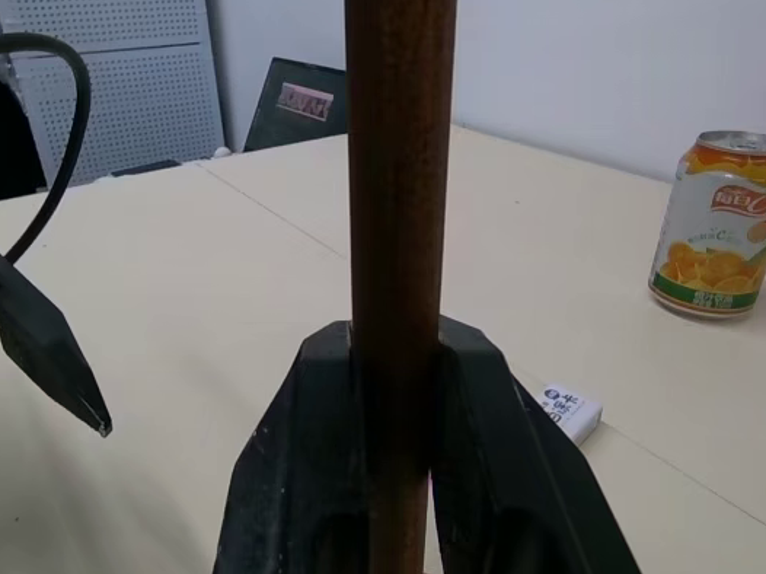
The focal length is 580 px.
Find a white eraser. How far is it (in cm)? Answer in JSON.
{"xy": [577, 415], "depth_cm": 28.2}
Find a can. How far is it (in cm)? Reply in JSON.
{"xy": [736, 182], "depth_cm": 33.8}
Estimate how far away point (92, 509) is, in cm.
26.1
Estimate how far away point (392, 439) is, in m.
0.083
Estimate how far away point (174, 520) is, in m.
0.255
